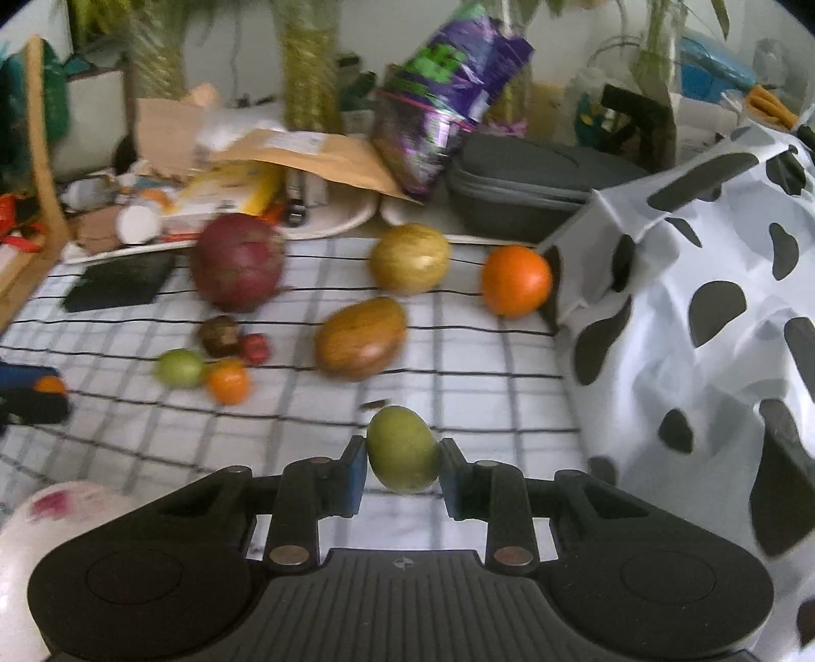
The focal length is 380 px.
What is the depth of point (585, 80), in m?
0.340
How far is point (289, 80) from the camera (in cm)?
35.5
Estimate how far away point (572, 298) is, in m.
0.255
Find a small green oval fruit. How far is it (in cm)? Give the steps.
Location: (403, 449)
Edge pixels: (386, 407), (417, 492)
Size in the image = sqrt((417 - 386)**2 + (492 - 407)**2) = 90 px
Physical size ~ 3.3 cm
Depth = focal length * physical size / size in the image = 380 * 3.3 / 90 = 13.9 cm
